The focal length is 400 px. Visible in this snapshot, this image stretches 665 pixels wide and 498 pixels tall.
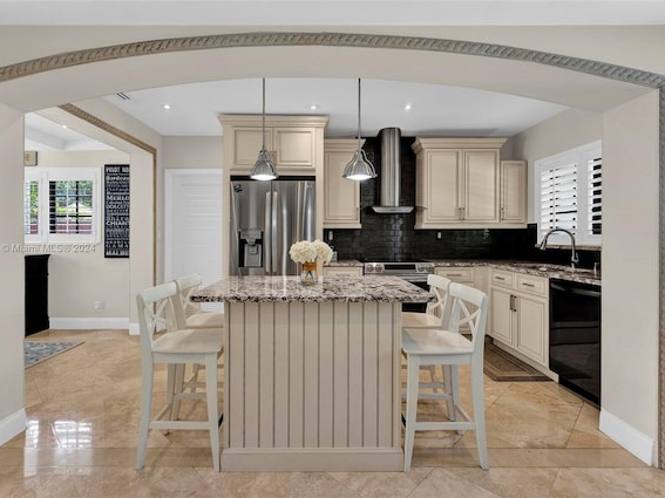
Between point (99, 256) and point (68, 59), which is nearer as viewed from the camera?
point (68, 59)

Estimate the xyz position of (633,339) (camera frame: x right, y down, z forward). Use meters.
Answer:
(1.71, 0.51, 2.36)

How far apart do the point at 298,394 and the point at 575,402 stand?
223 cm

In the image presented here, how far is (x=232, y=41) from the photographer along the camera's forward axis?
208cm

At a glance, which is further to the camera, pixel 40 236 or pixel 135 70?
pixel 40 236

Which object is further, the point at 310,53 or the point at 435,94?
the point at 435,94

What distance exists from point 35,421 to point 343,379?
6.98 ft

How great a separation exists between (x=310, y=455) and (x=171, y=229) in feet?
12.8

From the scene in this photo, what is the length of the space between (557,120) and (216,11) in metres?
3.79

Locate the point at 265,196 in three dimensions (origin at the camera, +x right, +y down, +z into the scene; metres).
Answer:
(-0.70, -0.55, 4.20)

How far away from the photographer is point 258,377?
210cm

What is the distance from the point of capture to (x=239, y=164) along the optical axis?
4.26 metres

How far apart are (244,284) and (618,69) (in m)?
2.39

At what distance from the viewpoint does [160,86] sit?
2.48 m

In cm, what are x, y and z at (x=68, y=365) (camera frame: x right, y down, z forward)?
(-249, 110, 374)

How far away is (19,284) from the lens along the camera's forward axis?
8.09 ft

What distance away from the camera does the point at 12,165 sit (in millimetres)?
2395

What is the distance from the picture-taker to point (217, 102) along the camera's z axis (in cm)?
387

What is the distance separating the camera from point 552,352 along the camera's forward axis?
3413mm

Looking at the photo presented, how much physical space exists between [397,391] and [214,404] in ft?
3.10

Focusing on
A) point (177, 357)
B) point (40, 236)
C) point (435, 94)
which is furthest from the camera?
point (40, 236)

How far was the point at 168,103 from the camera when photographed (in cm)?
387

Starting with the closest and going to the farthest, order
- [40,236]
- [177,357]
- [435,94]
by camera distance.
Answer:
[177,357]
[435,94]
[40,236]
